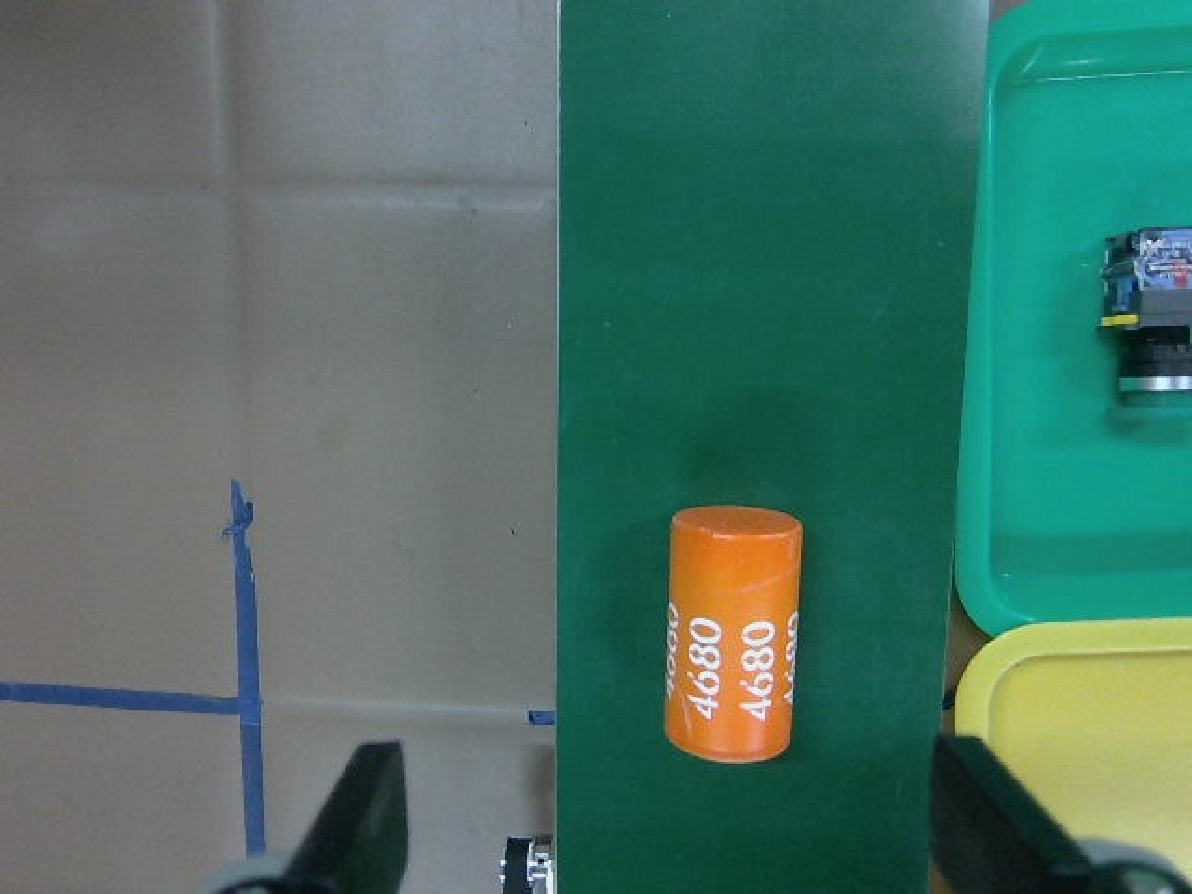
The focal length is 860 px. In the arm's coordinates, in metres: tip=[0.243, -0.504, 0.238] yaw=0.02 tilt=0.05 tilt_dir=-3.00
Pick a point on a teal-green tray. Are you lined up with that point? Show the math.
Teal-green tray: pixel (1073, 522)
Where the gripper would land: (653, 558)
Gap right in the image: about 0.189 m
Gap up in the image: about -0.001 m
Image right, in the arm's axes = (cos(yaw), sin(yaw)) = (cos(0.02), sin(0.02)) = (1.000, 0.020)
Image up, in the arm's axes = (-sin(yaw), cos(yaw)) = (-0.020, 1.000)
Move = gap right * image right + gap up * image up = 0.189 * (1.000, 0.020) + (-0.001) * (-0.020, 1.000) = (0.189, 0.003) m
Goal = tip + move = (0.243, -0.504) + (0.189, 0.003) = (0.432, -0.501) m
Distance to move = sqrt(0.189^2 + 0.003^2) = 0.189 m
Lined up (within 0.02 m)? 0.189 >= 0.02, so no
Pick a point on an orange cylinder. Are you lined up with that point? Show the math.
Orange cylinder: pixel (734, 554)
Where the gripper would land: (653, 558)
Gap right in the image: about 0.027 m
Gap up in the image: about 0.010 m
Image right, in the arm's axes = (cos(yaw), sin(yaw)) = (cos(0.02), sin(0.02)) = (1.000, 0.020)
Image up, in the arm's axes = (-sin(yaw), cos(yaw)) = (-0.020, 1.000)
Move = gap right * image right + gap up * image up = 0.027 * (1.000, 0.020) + 0.010 * (-0.020, 1.000) = (0.027, 0.011) m
Goal = tip + move = (0.243, -0.504) + (0.027, 0.011) = (0.270, -0.493) m
Distance to move = sqrt(0.027^2 + 0.011^2) = 0.029 m
Lined up (within 0.02 m)? 0.029 >= 0.02, so no
